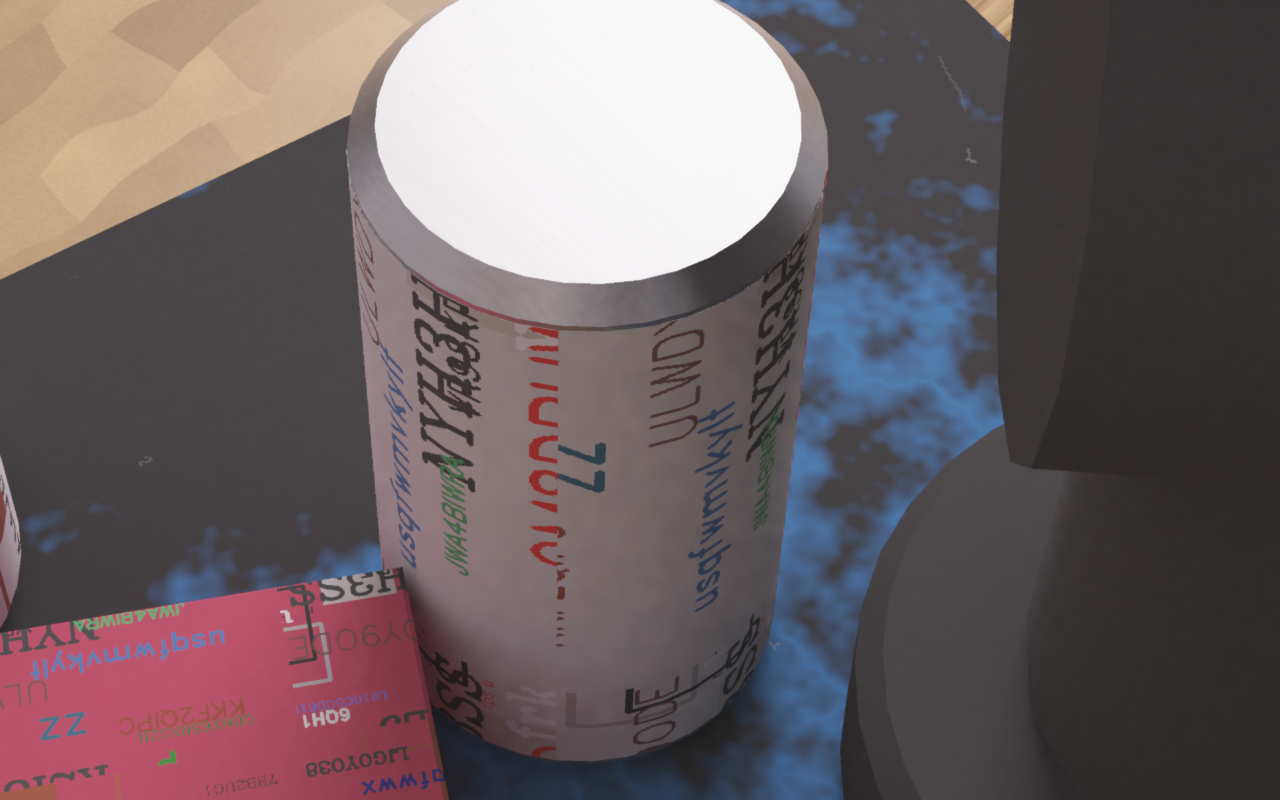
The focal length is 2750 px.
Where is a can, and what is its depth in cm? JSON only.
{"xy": [585, 355], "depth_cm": 36.2}
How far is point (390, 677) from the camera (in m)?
0.41
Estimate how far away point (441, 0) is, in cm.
55.9
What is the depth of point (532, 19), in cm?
38.5
